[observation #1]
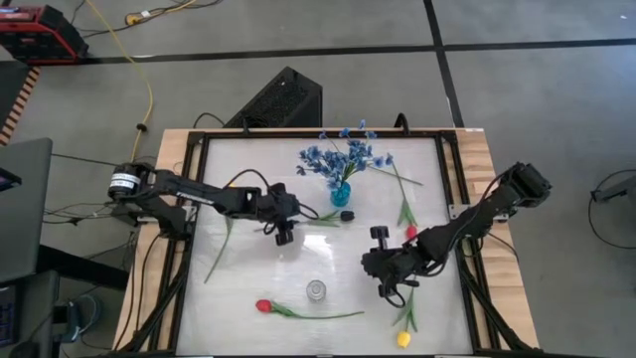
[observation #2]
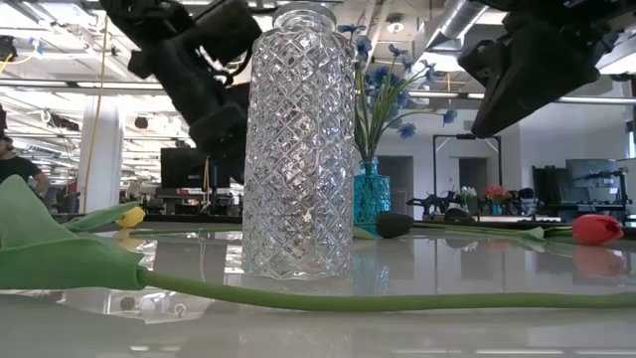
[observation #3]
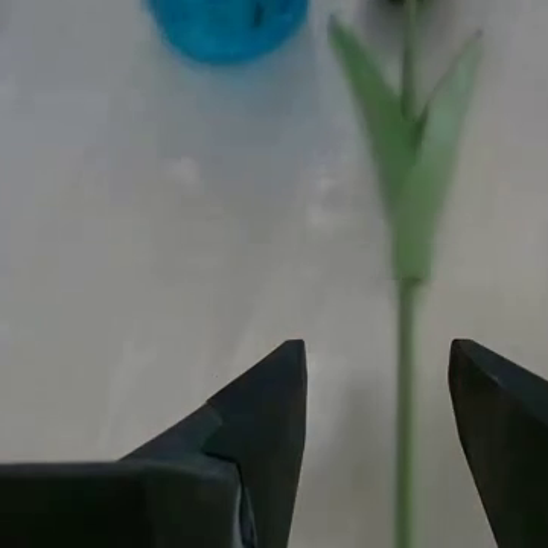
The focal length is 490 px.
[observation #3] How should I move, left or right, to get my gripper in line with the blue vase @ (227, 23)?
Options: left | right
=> left
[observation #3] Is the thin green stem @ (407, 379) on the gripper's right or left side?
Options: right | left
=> right
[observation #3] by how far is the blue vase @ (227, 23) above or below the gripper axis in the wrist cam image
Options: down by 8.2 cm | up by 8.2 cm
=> up by 8.2 cm
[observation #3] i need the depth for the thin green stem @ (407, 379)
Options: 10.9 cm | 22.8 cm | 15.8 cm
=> 15.8 cm
